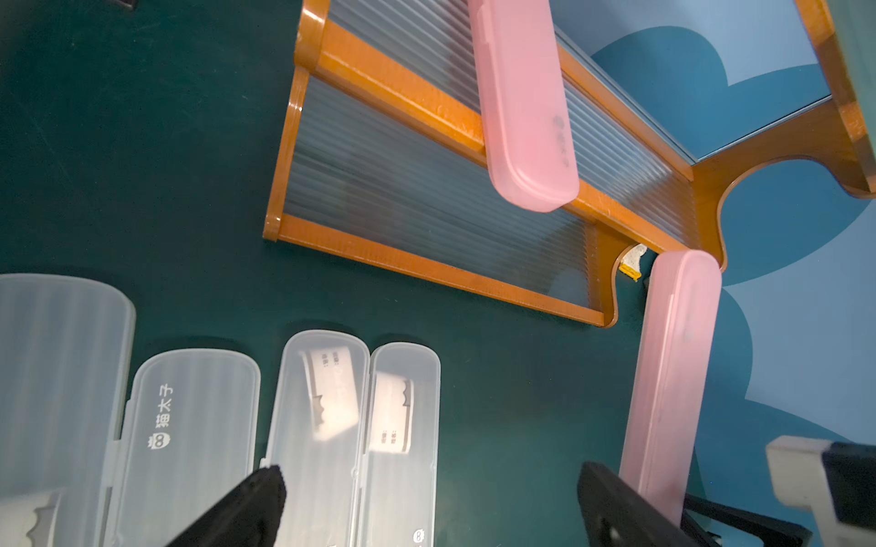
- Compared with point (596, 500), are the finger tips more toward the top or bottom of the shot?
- Top
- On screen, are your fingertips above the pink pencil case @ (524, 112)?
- No
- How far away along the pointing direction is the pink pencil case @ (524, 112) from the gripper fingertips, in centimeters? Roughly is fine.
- 16 centimeters
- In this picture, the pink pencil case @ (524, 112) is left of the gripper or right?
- Right
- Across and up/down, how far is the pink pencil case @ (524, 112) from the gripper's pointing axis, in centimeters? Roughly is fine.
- Right by 6 centimeters / up by 9 centimeters
